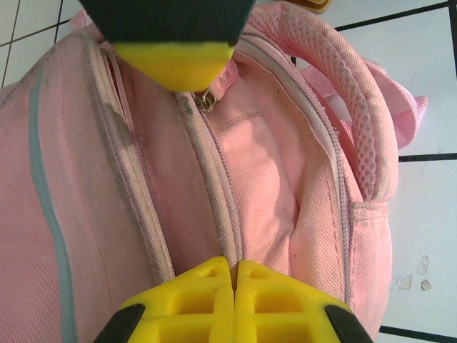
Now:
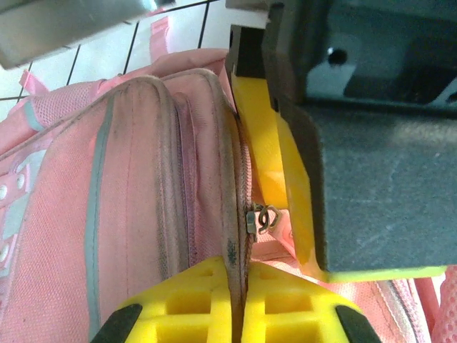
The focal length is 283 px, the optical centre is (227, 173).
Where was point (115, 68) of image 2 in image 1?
hidden
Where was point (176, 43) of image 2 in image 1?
hidden
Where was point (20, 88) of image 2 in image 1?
out of view
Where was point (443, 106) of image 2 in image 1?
out of view
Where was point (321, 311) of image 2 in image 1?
on the gripper
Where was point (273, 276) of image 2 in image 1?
on the gripper
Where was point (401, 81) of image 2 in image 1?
out of view
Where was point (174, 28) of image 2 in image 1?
hidden
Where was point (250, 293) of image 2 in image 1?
on the gripper
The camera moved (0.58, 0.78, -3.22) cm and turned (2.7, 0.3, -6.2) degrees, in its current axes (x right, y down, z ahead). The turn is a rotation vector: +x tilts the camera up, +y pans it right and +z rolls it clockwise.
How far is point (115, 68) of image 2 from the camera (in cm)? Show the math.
In image 1: hidden, so can't triangulate
Estimated depth ≈ 35.0 cm
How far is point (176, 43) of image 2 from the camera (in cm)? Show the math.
In image 1: hidden, so can't triangulate
Estimated depth ≈ 32.0 cm
